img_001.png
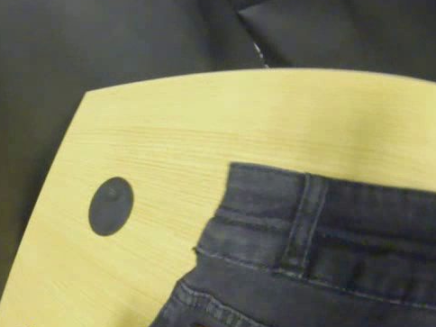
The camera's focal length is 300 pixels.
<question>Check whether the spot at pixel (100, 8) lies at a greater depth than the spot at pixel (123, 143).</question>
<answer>Yes</answer>
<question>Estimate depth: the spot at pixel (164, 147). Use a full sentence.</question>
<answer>From where the picture was taken, the spot at pixel (164, 147) is about 0.232 m away.</answer>
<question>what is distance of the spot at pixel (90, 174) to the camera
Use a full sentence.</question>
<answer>The z-distance from the camera to the spot at pixel (90, 174) is 0.266 m.</answer>
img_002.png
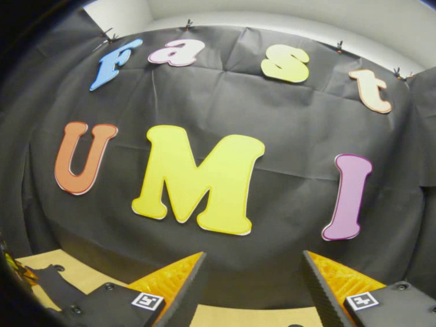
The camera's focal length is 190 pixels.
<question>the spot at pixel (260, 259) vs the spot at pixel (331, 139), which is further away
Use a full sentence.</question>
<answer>Between the spot at pixel (260, 259) and the spot at pixel (331, 139), the greater distance from the camera belongs to the spot at pixel (331, 139).</answer>
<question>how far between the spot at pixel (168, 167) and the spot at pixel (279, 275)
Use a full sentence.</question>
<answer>The spot at pixel (168, 167) and the spot at pixel (279, 275) are 0.519 m apart.</answer>
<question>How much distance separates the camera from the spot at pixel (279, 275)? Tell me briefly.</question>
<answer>The spot at pixel (279, 275) sits 0.464 m from the camera.</answer>
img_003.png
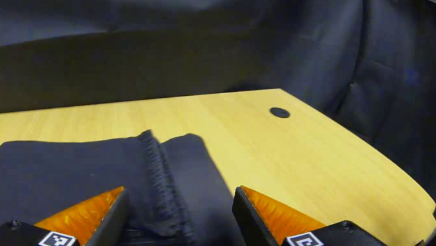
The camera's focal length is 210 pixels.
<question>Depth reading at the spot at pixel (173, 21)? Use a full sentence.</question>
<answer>In camera coordinates, the spot at pixel (173, 21) has a depth of 0.391 m.</answer>
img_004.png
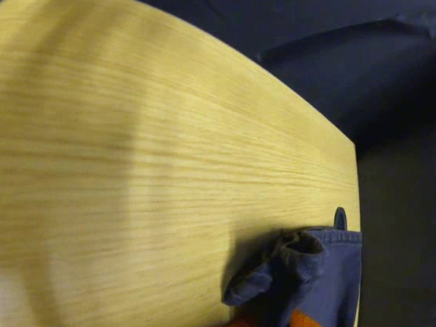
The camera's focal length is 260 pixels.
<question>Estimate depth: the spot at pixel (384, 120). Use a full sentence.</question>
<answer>The distance between the lens and the spot at pixel (384, 120) is 0.474 m.</answer>
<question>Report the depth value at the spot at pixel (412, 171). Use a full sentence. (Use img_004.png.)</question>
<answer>Along the camera's viewing axis, the spot at pixel (412, 171) is 0.402 m out.</answer>
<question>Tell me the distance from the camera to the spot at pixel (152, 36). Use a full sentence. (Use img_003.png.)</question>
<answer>Looking through the camera, the spot at pixel (152, 36) is about 0.393 m away.</answer>
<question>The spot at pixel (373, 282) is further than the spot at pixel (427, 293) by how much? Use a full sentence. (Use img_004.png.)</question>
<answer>The range offset of the spot at pixel (373, 282) beyond the spot at pixel (427, 293) is 0.114 m.</answer>
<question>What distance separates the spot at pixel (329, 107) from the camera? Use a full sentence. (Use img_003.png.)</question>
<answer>The camera sees the spot at pixel (329, 107) at a depth of 0.848 m.</answer>
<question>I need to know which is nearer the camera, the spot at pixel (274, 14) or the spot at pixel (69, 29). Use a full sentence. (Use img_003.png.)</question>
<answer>Of the two, the spot at pixel (274, 14) and the spot at pixel (69, 29), the one nearest the camera is the spot at pixel (69, 29).</answer>
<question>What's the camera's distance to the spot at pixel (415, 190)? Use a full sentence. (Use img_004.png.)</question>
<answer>From where the picture was taken, the spot at pixel (415, 190) is about 0.389 m away.</answer>
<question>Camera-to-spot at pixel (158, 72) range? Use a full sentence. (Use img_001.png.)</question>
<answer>The distance between the lens and the spot at pixel (158, 72) is 0.401 m.</answer>
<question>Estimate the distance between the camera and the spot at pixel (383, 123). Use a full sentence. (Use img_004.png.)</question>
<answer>The camera is separated from the spot at pixel (383, 123) by 0.475 m.</answer>
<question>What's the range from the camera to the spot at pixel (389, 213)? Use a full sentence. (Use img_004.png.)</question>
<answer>In camera coordinates, the spot at pixel (389, 213) has a depth of 0.428 m.</answer>
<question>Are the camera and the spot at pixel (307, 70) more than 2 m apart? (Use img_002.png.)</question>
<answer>No</answer>
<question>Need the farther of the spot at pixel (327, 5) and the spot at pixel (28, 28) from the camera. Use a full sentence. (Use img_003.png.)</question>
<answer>Of the spot at pixel (327, 5) and the spot at pixel (28, 28), the camera is farther from the spot at pixel (327, 5).</answer>
